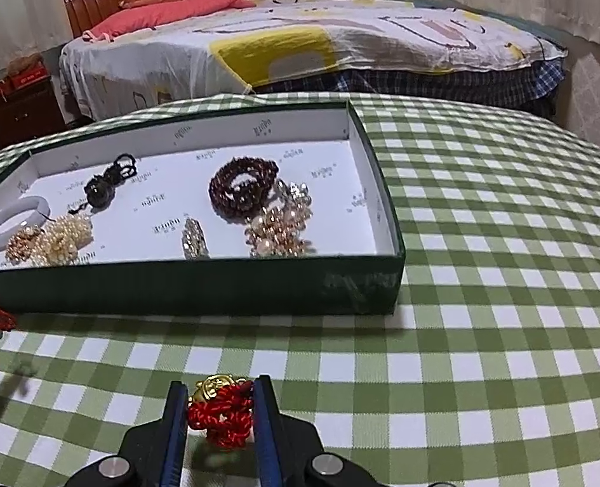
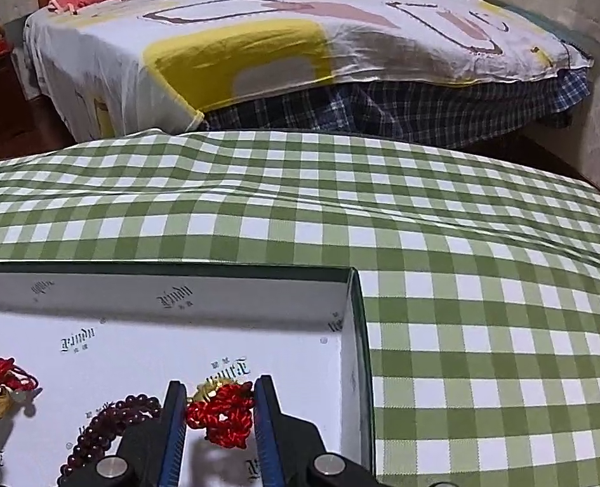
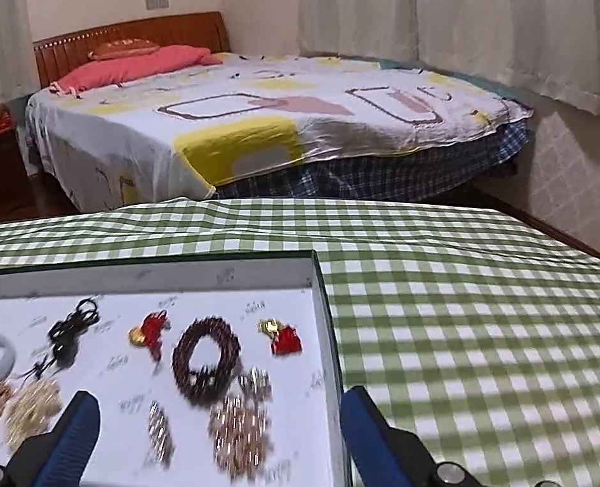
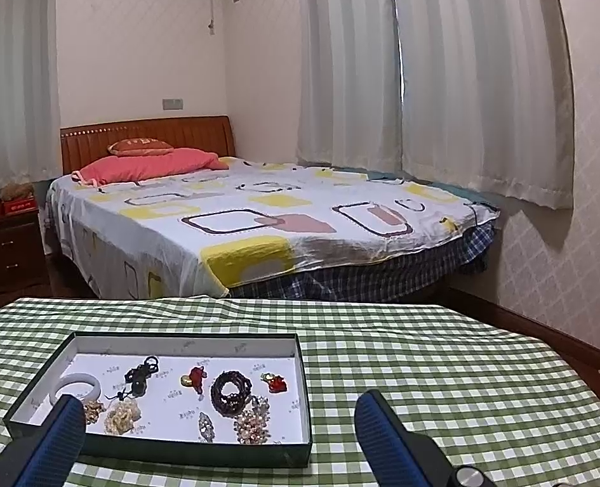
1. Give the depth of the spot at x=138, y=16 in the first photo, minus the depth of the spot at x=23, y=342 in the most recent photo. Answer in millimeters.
1209 mm
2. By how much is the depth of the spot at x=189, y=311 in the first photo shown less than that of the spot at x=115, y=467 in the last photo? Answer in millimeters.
123 mm
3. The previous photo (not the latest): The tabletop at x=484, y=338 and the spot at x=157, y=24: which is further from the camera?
the spot at x=157, y=24
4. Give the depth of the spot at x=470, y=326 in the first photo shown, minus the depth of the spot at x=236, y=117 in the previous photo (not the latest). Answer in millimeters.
-483 mm
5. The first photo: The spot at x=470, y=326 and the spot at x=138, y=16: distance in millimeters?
around 2189 mm
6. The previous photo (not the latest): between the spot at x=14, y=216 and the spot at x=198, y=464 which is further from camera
the spot at x=14, y=216
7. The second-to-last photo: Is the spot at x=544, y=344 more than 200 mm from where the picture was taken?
yep
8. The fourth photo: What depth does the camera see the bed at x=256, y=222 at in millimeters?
around 991 mm
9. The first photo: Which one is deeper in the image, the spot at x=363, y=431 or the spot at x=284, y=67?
the spot at x=284, y=67
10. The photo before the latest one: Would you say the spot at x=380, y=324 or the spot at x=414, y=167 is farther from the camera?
the spot at x=414, y=167
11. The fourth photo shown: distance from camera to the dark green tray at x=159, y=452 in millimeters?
around 309 mm
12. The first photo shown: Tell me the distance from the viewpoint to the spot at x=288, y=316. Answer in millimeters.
around 177 mm
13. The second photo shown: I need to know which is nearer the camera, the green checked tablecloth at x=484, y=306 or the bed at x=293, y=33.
the green checked tablecloth
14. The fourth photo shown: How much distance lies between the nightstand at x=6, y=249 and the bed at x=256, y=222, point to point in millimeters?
around 1747 mm
